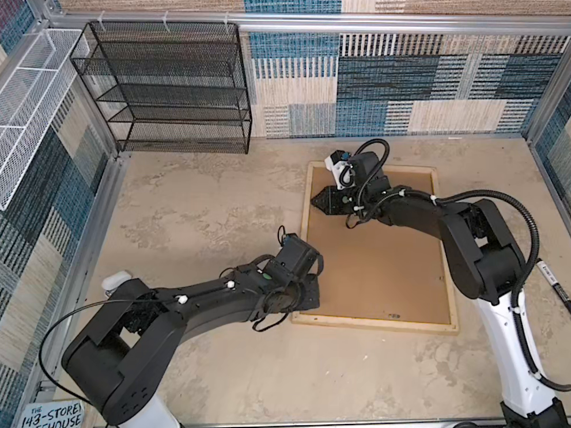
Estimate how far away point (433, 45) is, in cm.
106.1
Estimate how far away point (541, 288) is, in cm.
95.1
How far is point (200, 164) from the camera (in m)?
1.188
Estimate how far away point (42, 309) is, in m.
0.937
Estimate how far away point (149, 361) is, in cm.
45.1
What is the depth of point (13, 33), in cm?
86.5
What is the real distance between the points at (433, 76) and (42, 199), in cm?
96.9
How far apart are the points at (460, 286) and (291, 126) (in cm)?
71.7
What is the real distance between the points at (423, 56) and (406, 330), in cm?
65.1
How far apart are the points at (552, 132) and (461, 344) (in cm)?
65.8
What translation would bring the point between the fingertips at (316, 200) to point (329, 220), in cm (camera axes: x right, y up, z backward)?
3.0, -4.1, 8.1
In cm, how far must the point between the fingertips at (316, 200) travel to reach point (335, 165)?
11.6
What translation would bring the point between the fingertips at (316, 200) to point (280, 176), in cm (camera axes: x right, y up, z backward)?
-9.1, 6.1, -8.1
